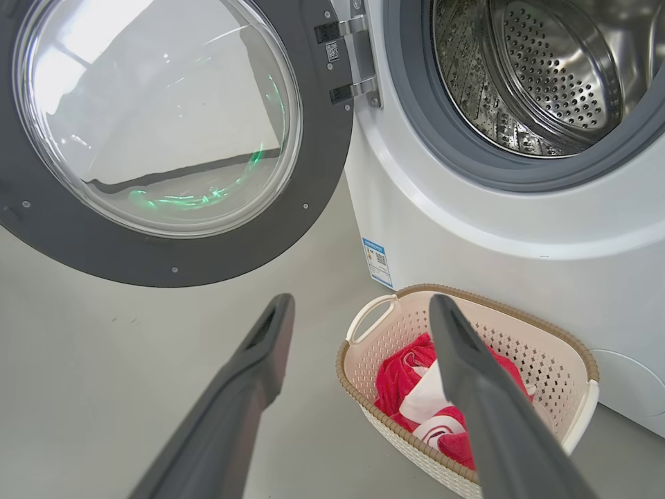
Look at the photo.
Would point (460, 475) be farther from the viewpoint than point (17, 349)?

no

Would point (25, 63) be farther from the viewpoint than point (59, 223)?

no

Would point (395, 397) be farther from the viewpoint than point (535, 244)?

yes

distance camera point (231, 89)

17.5 inches

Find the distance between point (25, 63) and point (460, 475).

23.7 inches

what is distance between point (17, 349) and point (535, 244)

51.2 inches

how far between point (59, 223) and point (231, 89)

10.2 inches

